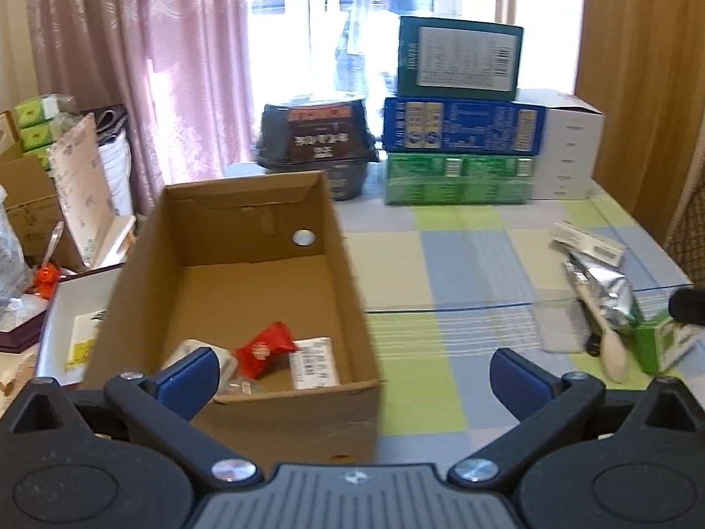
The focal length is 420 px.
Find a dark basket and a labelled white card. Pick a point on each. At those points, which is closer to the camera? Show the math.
Dark basket: pixel (316, 146), depth ≈ 62.0 cm
Labelled white card: pixel (312, 362), depth ≈ 38.1 cm
Compare the depths: 38.1 < 62.0
Closer: labelled white card
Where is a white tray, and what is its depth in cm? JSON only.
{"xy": [69, 319], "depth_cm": 76.8}
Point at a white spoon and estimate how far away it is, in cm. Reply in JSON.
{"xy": [611, 349], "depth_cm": 38.9}
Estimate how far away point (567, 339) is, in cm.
43.5
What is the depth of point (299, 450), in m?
0.267
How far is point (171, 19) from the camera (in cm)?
129.0
